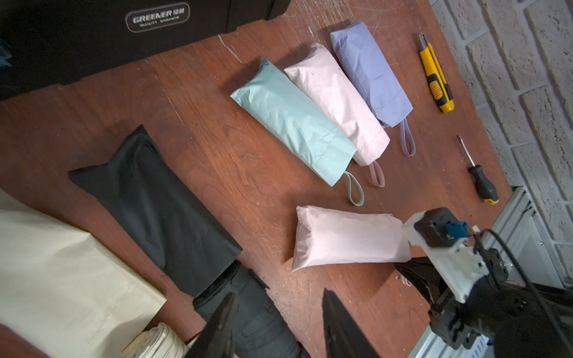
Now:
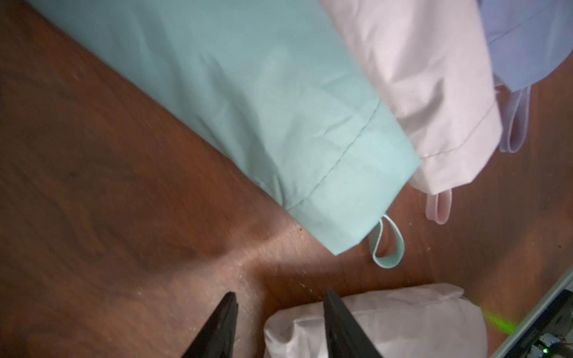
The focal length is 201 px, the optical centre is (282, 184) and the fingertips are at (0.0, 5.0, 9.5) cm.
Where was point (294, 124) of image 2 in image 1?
[313, 135]
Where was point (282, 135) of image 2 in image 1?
[310, 138]
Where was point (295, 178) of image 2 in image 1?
[314, 152]
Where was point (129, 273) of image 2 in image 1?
[255, 194]
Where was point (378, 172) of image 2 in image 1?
[341, 151]
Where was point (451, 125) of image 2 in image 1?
[364, 136]
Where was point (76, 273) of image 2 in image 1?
[239, 191]
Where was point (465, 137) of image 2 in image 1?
[371, 140]
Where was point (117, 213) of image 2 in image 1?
[253, 170]
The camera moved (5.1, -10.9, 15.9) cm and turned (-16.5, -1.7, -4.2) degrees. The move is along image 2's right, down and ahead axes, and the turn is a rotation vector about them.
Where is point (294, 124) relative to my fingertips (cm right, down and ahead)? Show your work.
In image 1: (313, 135)
Lens distortion: small, but non-square pixels can throw off triangulation
Depth ~ 7.9 cm
Right of the camera ~ 0.5 cm
Down from the camera ~ -2.2 cm
From the fingertips = (right, down, depth) - fingertips = (0.5, -2.2, 7.9) - (0.0, 5.0, 9.5) = (0.5, -7.2, -1.6) cm
Would the fingertips close on that exact spot? no
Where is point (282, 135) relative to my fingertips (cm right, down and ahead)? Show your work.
In image 1: (310, 138)
Lens distortion: small, but non-square pixels can throw off triangulation
Depth ~ 7.9 cm
Right of the camera = (x - centre x) * depth / focal length = (282 - 282) * 7.9 / 201 = 0.0 cm
Down from the camera = (y - centre y) * depth / focal length = (135 - 184) * 7.9 / 201 = -1.9 cm
From the fingertips = (right, down, depth) - fingertips = (0.0, -1.9, 7.9) - (0.0, 5.0, 9.5) = (0.0, -6.9, -1.6) cm
Would the fingertips close on that exact spot? no
